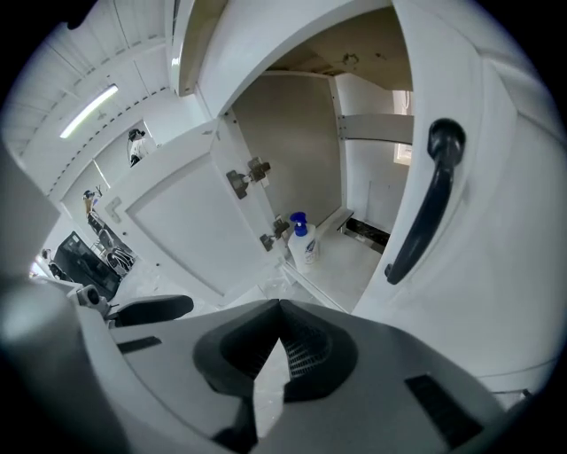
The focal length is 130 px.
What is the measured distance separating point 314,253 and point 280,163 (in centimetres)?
26.7

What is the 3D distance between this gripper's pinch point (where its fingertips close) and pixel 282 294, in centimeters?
56.5

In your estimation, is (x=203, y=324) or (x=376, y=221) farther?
(x=376, y=221)

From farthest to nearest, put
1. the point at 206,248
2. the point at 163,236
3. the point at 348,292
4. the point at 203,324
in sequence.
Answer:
the point at 348,292 > the point at 206,248 > the point at 163,236 > the point at 203,324

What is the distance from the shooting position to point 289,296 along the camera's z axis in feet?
1.952

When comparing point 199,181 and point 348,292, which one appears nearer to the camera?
point 199,181

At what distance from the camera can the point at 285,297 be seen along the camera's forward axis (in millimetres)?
596

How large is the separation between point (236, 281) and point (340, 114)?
675 millimetres

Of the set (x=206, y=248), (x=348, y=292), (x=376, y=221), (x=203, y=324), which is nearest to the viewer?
(x=203, y=324)

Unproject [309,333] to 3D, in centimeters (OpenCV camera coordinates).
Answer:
(1.6, 6.2, 6.8)

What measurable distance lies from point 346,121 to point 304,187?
0.310m

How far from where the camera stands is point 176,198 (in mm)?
207

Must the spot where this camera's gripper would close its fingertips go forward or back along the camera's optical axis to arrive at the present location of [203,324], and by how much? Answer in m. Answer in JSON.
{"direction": "back", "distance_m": 0.049}

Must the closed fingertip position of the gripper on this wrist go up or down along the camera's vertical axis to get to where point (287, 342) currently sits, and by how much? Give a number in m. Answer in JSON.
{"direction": "down", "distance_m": 0.036}

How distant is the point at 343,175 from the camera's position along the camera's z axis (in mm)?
526

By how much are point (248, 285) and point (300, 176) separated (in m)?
0.392

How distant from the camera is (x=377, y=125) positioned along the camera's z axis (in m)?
0.312

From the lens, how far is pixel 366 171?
1.594 ft

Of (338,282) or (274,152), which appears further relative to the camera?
(338,282)

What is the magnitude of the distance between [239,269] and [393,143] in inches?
25.58

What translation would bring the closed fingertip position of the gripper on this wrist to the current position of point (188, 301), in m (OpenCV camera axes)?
(-0.115, 0.039, 0.036)

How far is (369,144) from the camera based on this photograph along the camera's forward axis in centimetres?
39.9

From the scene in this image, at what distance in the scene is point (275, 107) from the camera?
25.4cm

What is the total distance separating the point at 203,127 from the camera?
0.177 meters

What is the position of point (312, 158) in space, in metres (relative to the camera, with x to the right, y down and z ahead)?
(0.095, -0.228, 0.388)

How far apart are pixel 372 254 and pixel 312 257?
207 mm

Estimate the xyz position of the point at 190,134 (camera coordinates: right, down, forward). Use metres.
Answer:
(-0.156, -0.163, 0.172)
